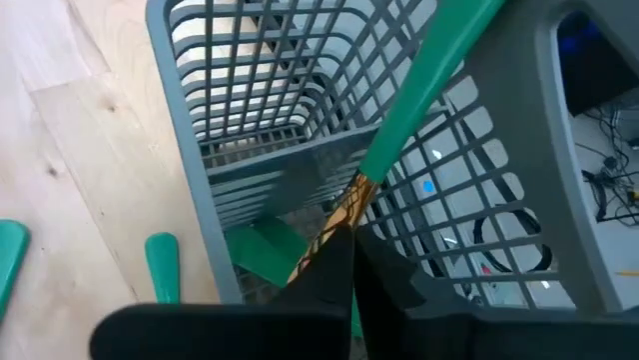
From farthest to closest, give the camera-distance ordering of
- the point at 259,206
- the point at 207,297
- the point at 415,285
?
the point at 207,297 > the point at 259,206 > the point at 415,285

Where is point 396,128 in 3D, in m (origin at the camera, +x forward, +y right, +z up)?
(0.091, 0.021, 0.015)

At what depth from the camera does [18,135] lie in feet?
0.574

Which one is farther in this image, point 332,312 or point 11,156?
point 11,156

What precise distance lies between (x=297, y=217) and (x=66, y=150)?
0.140 metres

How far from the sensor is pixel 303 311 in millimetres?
34

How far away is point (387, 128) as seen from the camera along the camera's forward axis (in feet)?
0.304

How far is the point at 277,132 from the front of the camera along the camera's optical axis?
0.723 feet

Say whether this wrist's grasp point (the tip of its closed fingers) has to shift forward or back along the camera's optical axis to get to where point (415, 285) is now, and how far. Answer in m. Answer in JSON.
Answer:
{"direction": "back", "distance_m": 0.041}

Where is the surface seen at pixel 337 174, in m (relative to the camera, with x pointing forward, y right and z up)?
(0.149, 0.008, 0.003)

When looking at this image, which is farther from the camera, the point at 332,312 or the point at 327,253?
the point at 327,253

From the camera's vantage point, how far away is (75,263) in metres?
0.168

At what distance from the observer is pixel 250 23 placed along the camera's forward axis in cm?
25.0

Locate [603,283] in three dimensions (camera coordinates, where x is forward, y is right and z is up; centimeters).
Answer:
(8.2, 7.3, -2.6)

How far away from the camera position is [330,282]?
0.066 metres

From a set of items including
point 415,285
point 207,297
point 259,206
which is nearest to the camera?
point 415,285

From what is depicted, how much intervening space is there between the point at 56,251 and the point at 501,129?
21.2cm

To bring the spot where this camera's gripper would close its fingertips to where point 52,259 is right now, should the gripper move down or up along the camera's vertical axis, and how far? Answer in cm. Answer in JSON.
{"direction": "down", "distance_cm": 2.2}

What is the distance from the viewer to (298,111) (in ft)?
0.705

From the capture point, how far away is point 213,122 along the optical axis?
0.188 meters

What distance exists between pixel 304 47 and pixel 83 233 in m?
0.154

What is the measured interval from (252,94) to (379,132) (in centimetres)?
9.9

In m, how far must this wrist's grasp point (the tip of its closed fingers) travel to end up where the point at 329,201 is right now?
0.104

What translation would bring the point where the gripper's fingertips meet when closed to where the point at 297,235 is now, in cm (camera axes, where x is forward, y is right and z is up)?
(9.5, -2.6, -1.6)

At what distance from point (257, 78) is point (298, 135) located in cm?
6.9

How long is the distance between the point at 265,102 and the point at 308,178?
71 millimetres

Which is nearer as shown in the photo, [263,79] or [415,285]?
[415,285]
